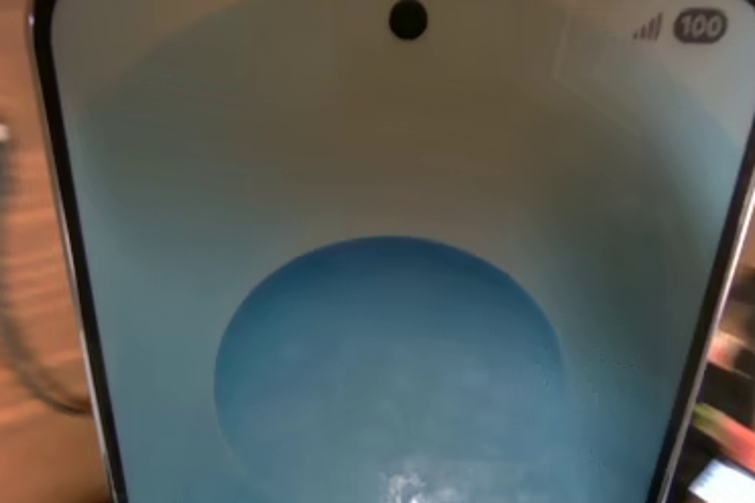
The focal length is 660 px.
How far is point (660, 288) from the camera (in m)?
0.072
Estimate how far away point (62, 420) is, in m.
0.311
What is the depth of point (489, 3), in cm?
6.1
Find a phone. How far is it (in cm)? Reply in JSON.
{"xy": [408, 151], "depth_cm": 6.7}
